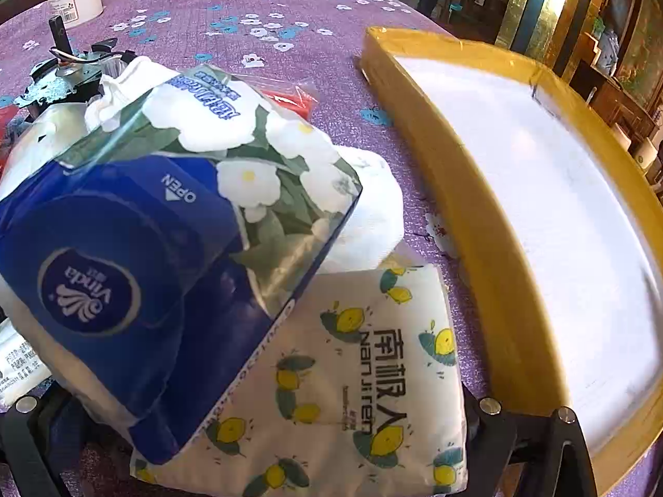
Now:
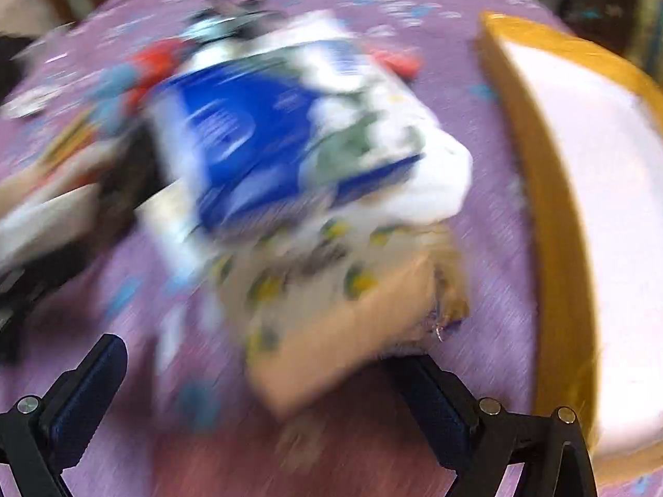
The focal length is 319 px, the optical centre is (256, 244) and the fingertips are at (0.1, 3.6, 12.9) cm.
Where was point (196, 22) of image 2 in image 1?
[38, 78]
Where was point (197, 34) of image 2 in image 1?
[36, 97]
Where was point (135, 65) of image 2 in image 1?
out of view
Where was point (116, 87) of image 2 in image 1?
out of view
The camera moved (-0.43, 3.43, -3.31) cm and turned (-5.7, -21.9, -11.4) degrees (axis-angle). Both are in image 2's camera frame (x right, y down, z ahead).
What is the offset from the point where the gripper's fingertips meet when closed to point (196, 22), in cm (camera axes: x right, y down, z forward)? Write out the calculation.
In image 1: (38, 78)
Lens distortion: too large to triangulate
Depth by eye ~ 19.1 cm
Right of the camera ~ -4.4 cm
Down from the camera ~ -16.4 cm
Offset = (right, down, depth) - fingertips = (-4.4, -16.4, 19.1) - (0.1, 3.6, 12.9) = (-4.5, -20.0, 6.2) cm
If I closed now, would that point be between the fingertips? no
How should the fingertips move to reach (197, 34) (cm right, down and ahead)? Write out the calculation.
In image 1: (36, 97)
Lens distortion: too large to triangulate
Depth by eye ~ 18.0 cm
Right of the camera ~ -4.0 cm
Down from the camera ~ -14.2 cm
Offset = (right, down, depth) - fingertips = (-4.0, -14.2, 18.0) - (0.1, 3.6, 12.9) = (-4.1, -17.8, 5.1) cm
If I closed now, would that point be between the fingertips? no
